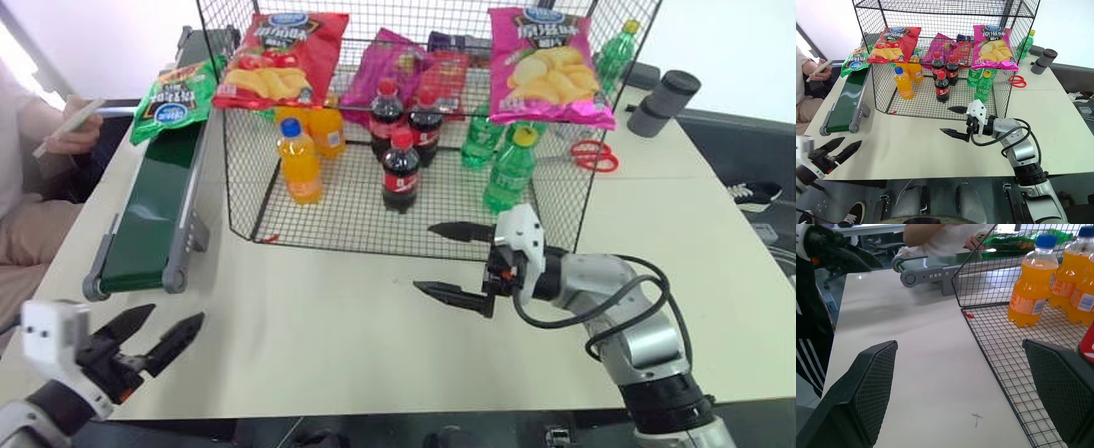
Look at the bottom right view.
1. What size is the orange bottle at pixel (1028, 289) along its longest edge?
Approximately 160mm
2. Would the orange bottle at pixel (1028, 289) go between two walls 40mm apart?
No
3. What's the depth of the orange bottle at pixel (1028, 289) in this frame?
Approximately 312mm
